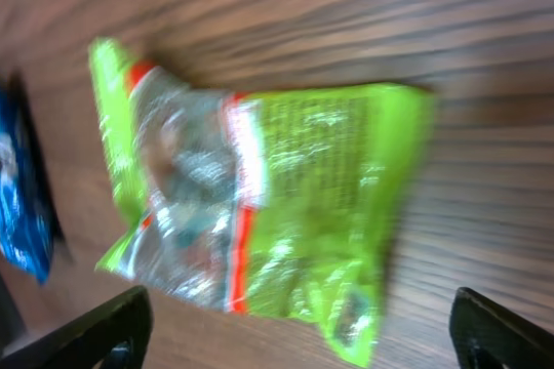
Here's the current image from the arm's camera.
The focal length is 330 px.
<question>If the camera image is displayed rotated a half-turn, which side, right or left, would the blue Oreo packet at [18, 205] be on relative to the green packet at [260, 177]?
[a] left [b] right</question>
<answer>b</answer>
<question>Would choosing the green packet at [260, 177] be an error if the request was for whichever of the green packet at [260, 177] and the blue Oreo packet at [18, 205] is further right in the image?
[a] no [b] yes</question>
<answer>a</answer>
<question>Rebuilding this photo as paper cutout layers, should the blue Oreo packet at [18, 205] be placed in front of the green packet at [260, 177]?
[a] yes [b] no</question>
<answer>b</answer>
